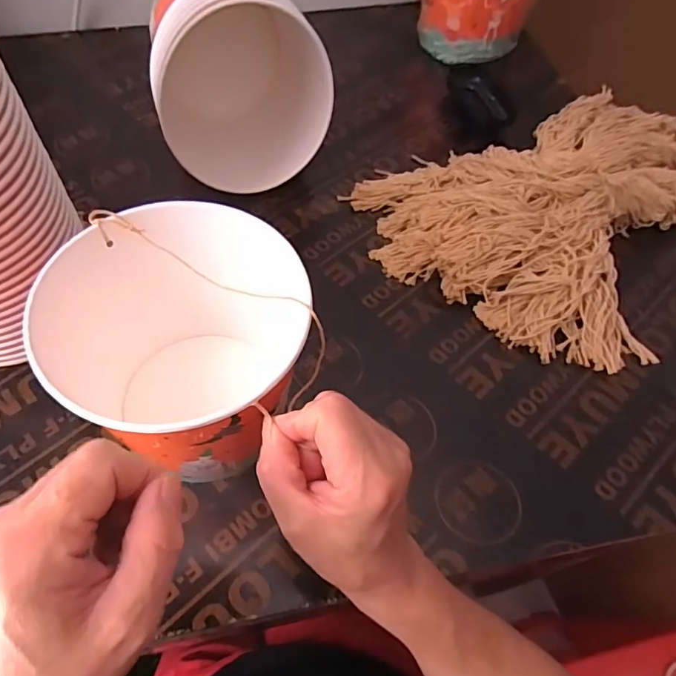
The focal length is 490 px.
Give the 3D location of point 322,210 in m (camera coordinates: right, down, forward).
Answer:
(-0.020, -0.129, 0.534)

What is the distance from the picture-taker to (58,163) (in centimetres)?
54.4

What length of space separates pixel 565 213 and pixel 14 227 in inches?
18.56

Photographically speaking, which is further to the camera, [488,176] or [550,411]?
[488,176]

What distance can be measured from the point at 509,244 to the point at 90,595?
428 mm

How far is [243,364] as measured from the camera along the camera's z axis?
1.404ft

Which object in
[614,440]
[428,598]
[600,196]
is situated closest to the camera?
[428,598]

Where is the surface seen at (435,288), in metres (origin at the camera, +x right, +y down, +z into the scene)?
(0.089, -0.042, 0.481)

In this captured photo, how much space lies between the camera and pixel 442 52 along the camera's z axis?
722 mm

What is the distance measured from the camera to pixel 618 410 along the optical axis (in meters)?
0.413

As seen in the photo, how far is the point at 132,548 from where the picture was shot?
0.171 m

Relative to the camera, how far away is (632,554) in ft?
2.641

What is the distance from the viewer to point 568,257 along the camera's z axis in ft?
1.522

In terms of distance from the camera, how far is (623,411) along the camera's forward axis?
0.412m

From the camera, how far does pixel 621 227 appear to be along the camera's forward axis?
0.541 meters

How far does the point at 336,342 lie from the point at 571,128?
346 millimetres

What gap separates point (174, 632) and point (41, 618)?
17.7cm

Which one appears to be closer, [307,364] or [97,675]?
[97,675]

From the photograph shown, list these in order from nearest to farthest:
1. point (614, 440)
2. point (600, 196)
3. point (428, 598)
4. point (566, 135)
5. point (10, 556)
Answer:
point (10, 556), point (428, 598), point (614, 440), point (600, 196), point (566, 135)

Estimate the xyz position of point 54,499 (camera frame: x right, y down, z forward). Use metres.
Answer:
(-0.102, 0.059, 0.161)

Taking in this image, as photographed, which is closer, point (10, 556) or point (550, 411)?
point (10, 556)

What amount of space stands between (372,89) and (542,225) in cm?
33.0

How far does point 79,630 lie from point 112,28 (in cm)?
82.5
